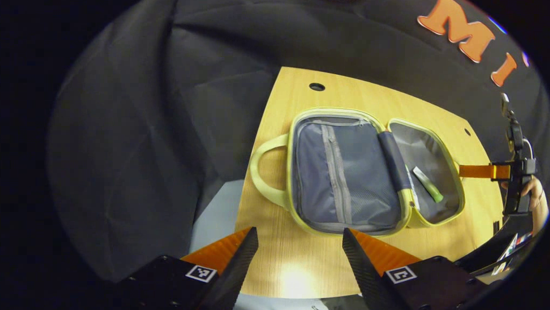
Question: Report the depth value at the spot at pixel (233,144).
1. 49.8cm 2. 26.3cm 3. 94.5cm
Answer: 3. 94.5cm

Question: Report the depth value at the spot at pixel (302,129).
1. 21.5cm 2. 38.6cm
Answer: 2. 38.6cm

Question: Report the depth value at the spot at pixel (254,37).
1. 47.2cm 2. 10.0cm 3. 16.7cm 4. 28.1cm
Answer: 1. 47.2cm

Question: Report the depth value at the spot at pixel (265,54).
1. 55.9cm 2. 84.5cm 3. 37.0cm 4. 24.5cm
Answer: 1. 55.9cm

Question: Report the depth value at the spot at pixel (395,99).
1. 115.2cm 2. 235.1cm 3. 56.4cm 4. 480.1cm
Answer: 3. 56.4cm

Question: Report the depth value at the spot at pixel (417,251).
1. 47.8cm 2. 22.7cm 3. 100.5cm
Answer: 2. 22.7cm

